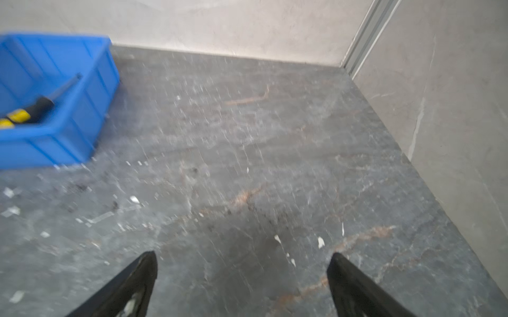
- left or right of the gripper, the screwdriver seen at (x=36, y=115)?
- Left for the screwdriver seen at (x=36, y=115).
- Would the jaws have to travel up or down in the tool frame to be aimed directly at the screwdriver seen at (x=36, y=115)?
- It's up.
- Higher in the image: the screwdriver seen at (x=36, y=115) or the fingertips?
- In the image, the screwdriver seen at (x=36, y=115) appears higher than the fingertips.
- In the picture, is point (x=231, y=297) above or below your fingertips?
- In the picture, point (x=231, y=297) is below the fingertips.
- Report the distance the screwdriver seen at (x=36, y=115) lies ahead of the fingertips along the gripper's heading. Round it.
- 17 cm or so.
